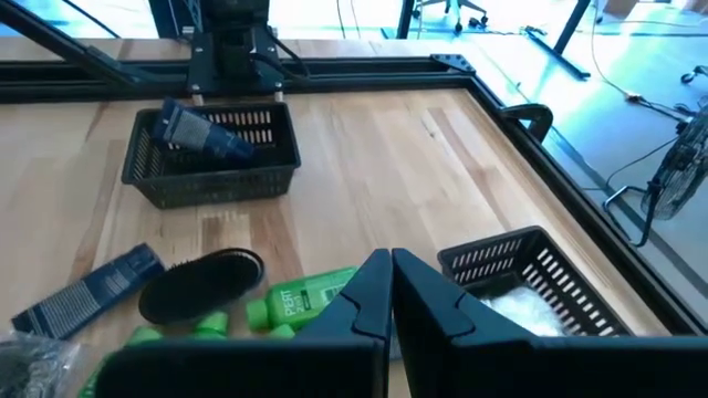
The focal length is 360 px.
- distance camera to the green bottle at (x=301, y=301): 27.9cm.
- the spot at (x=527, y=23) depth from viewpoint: 317.5cm.
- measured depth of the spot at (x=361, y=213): 38.1cm.
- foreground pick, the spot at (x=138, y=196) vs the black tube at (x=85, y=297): The black tube at (x=85, y=297).
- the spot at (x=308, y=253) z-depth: 33.9cm.
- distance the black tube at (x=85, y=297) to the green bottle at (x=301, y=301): 16.2cm.
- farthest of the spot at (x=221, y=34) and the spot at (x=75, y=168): The spot at (x=221, y=34).
